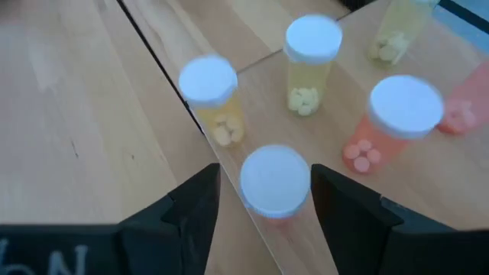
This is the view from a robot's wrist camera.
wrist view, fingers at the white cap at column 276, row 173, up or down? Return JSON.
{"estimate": "up"}
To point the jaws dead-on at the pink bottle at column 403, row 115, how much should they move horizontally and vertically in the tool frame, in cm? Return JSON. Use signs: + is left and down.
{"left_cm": -5.1, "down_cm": -3.0}
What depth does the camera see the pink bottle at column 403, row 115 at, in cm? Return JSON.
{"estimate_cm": 9.3}
